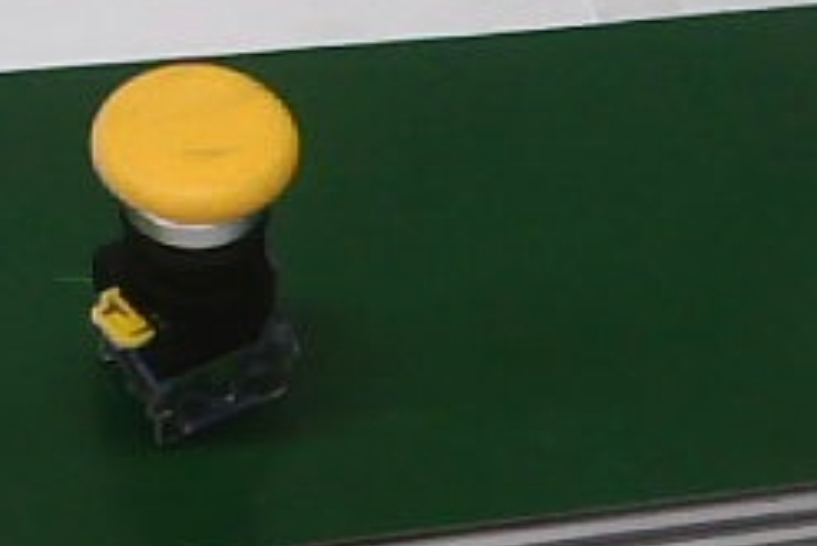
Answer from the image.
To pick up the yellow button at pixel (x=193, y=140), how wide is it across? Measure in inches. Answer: 1.5 in
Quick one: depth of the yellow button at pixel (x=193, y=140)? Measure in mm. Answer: 298 mm
